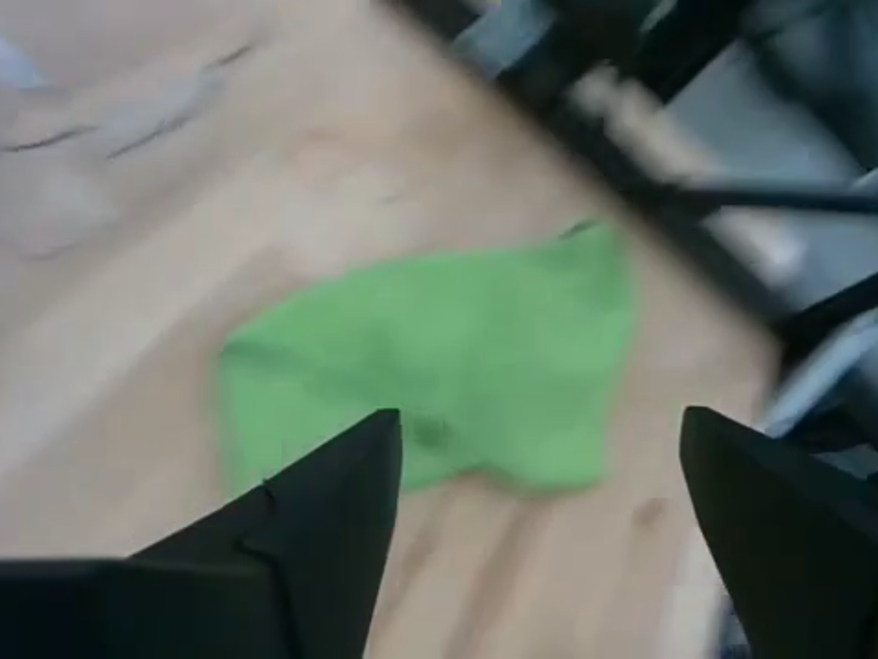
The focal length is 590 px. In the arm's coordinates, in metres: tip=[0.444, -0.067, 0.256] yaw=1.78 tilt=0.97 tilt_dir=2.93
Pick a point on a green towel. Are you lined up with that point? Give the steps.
Green towel: at (472, 339)
Where the gripper would land if it went straight down: (254, 581)
Gap right in the picture ≈ 0.118 m
Gap up in the picture ≈ 0.167 m
Picture right, in the arm's axes = (cos(yaw), sin(yaw)) = (cos(1.78), sin(1.78)) = (-0.208, 0.978)
Picture up, in the arm's axes = (-sin(yaw), cos(yaw)) = (-0.978, -0.208)
Move = gap right * picture right + gap up * picture up = 0.118 * (-0.208, 0.978) + 0.167 * (-0.978, -0.208) = (-0.188, 0.081) m
New position = tip + move = (0.444, -0.067) + (-0.188, 0.081) = (0.256, 0.014) m
Distance to move = sqrt((-0.188)^2 + 0.081^2) = 0.205 m
Lined up (within 0.02 m)? 0.205 >= 0.02, so no
